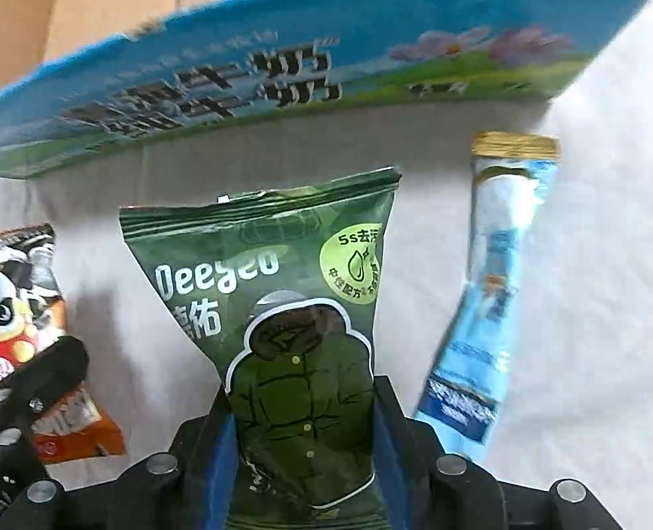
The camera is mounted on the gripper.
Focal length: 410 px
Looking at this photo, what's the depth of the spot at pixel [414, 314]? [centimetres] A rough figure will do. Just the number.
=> 18
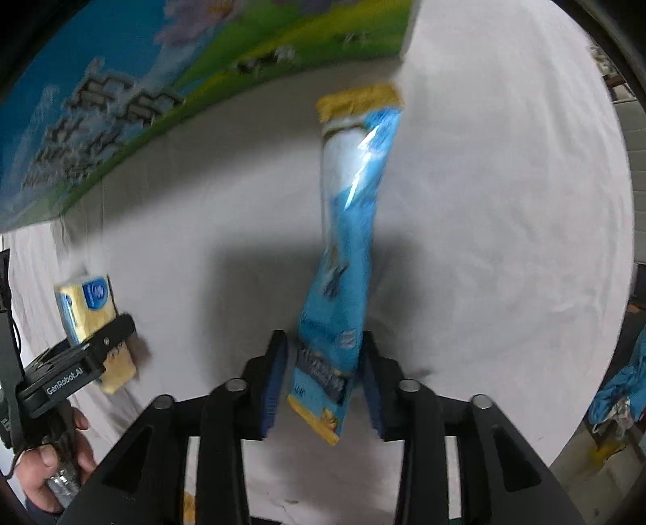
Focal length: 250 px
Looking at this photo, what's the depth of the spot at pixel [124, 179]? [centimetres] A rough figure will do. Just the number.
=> 13
